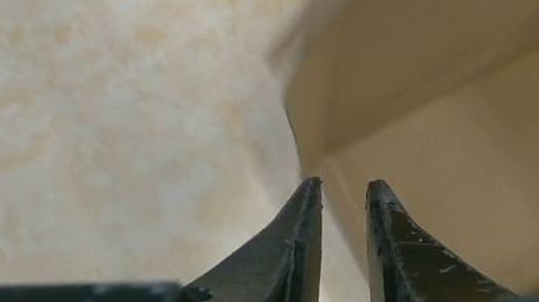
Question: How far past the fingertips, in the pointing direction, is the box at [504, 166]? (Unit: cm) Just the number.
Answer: 18.2

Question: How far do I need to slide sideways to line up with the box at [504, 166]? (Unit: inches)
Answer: 5.1 to the right

